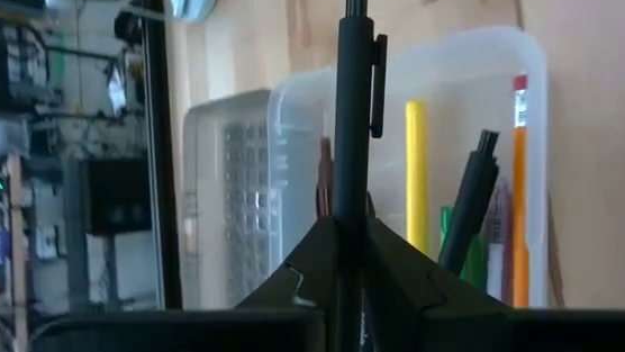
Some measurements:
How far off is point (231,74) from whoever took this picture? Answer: approx. 12.2 in
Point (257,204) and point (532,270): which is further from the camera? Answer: point (257,204)
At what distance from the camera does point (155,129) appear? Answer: approx. 15.6 in
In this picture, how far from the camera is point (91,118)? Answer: approx. 108.2 in
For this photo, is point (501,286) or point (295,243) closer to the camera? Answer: point (501,286)
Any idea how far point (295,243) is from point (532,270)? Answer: approx. 4.8 in
